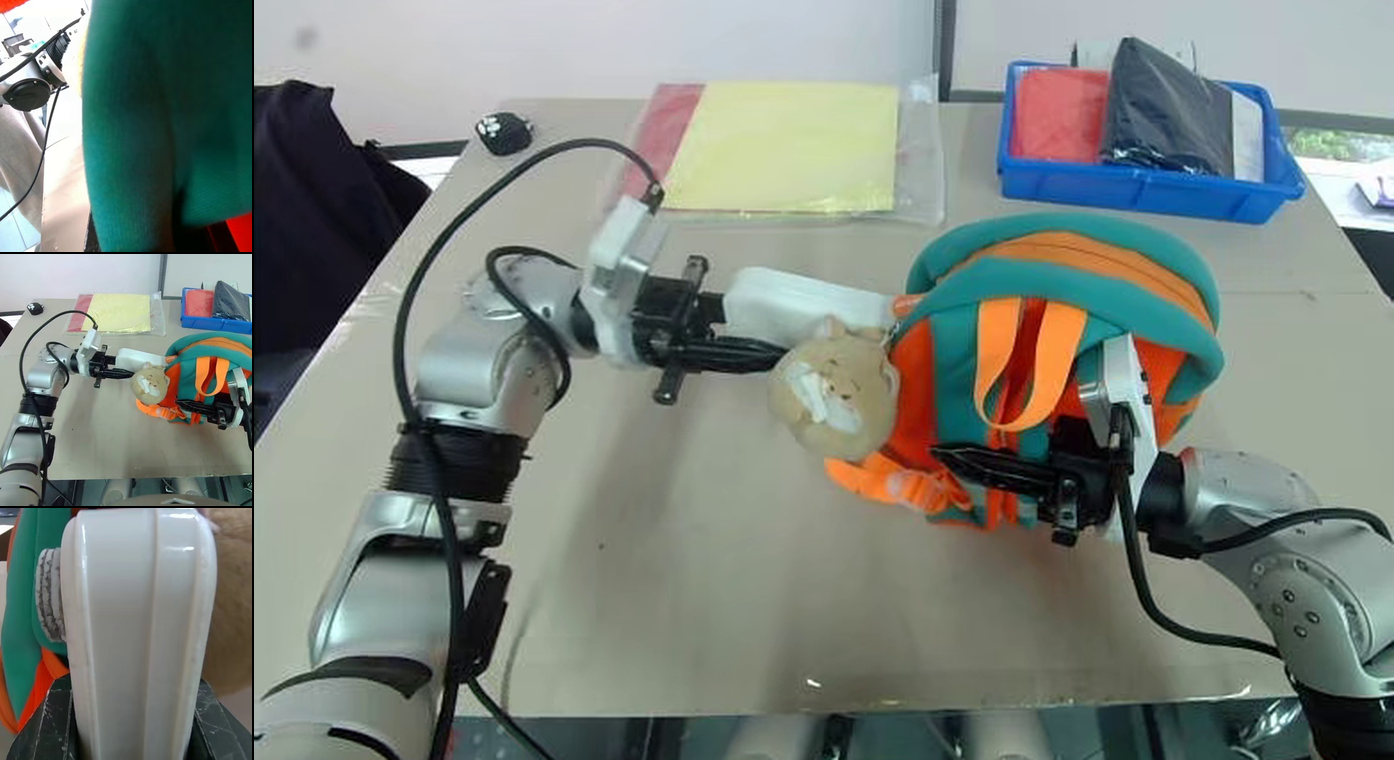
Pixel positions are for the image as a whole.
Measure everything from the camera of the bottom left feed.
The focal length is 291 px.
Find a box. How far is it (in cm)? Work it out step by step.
Location: (141, 631)
Opposite edges: (70, 670), (201, 670)
Size in the image = 201 - 70 = 131 px
True size ≈ 2.6 cm
Distance = focal length × true size / size in the image = 291 × 2.6 / 131 = 5.8 cm
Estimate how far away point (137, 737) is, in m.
0.060
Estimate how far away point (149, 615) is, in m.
0.055
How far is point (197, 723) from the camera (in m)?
0.061
